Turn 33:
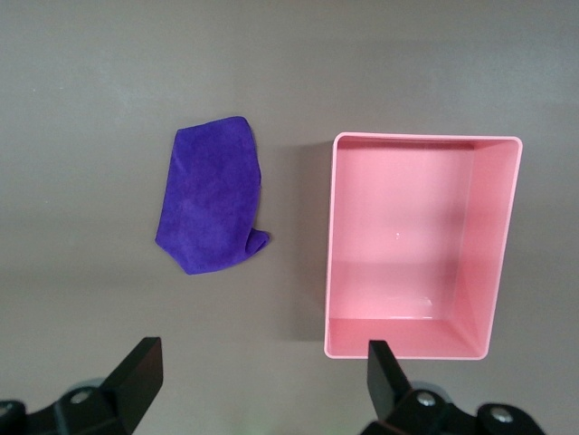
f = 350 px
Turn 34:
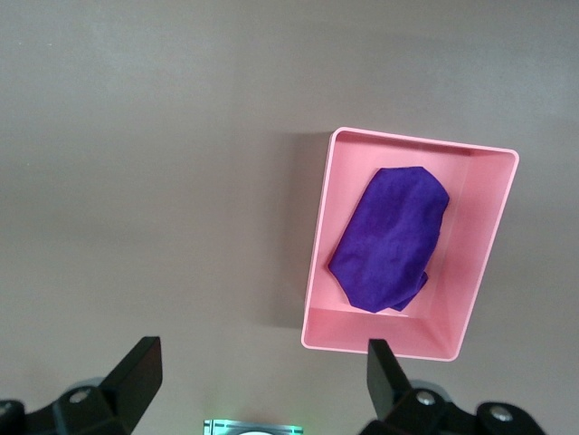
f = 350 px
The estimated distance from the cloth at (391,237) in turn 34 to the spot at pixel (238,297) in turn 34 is 0.279 meters.
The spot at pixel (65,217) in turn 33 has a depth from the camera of 0.568 meters.
